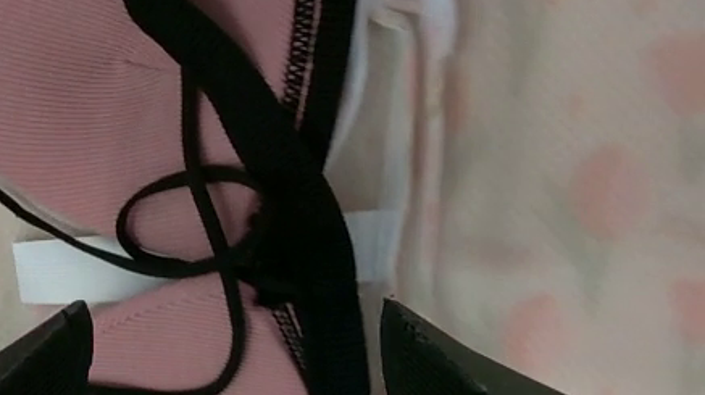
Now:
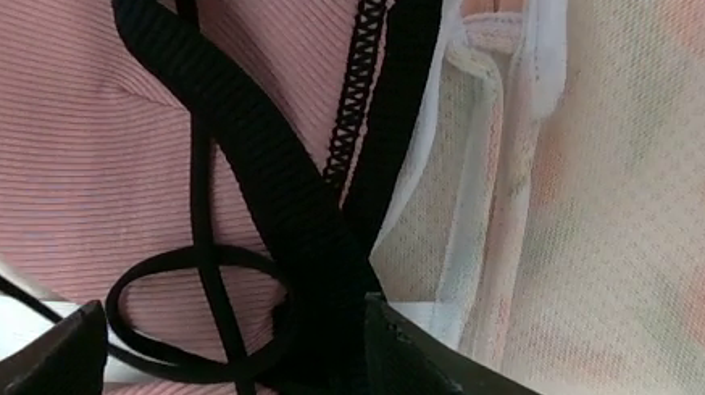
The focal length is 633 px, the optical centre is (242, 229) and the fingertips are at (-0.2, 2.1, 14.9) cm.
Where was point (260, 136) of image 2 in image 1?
[233, 78]
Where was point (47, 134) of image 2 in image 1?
[69, 92]
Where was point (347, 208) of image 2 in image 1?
[302, 130]
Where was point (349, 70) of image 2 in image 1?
[295, 19]
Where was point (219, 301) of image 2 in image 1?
[207, 212]
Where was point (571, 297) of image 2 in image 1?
[482, 199]
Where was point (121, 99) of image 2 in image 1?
[128, 65]
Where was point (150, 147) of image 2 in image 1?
[151, 99]
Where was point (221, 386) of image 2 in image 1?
[211, 280]
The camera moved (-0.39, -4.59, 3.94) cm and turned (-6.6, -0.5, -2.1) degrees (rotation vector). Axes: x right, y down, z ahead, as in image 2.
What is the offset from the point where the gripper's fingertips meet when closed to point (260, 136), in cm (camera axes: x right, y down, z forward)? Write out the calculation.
Same point in image 1: (233, 78)
Lens distortion: small
With the camera's turn undone = (233, 78) rotated by (6.6, 0.5, 2.1) degrees = (245, -2)
Disparity in y = -2 − 136 = -138 px
Pixels from centre = -2 − 229 = -231 px
Depth = (focal length × move down − pixels from centre × move ahead) / disparity = (633 × (-4.59) − (-231) × 3.94) / (-138) = (-2905.47 − (-910.14)) / (-138) = -1995.33 / (-138) = 14.5 cm
Right of the camera = (x − centre x) × depth / focal length = (260 − 242) × 14.5 / 633 = 0.4 cm
Down from the camera = (y − centre y) × depth / focal length = (136 − 229) × 14.5 / 633 = -2.1 cm
From the fingertips = (right, down, depth) − fingertips = (0.4, -2.1, 14.5) − (-0.2, 2.1, 14.9) = (0.6, -4.2, -0.4) cm
If I closed now, would that point be between the fingertips? no
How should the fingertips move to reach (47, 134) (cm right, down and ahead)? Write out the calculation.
Same point in image 1: (69, 92)
Lens distortion: small
With the camera's turn undone = (69, 92) rotated by (6.6, 0.5, 2.1) degrees = (76, 7)
Disparity in y = 7 − 134 = -127 px
Pixels from centre = 7 − 229 = -222 px
Depth = (focal length × move down − pixels from centre × move ahead) / disparity = (633 × (-4.59) − (-222) × 3.94) / (-127) = (-2905.47 − (-874.68)) / (-127) = -2030.79 / (-127) = 16.0 cm
Right of the camera = (x − centre x) × depth / focal length = (47 − 242) × 16.0 / 633 = -4.9 cm
Down from the camera = (y − centre y) × depth / focal length = (134 − 229) × 16.0 / 633 = -2.4 cm
From the fingertips = (right, down, depth) − fingertips = (-4.9, -2.4, 16.0) − (-0.2, 2.1, 14.9) = (-4.7, -4.5, 1.1) cm
If I closed now, would that point be between the fingertips? no
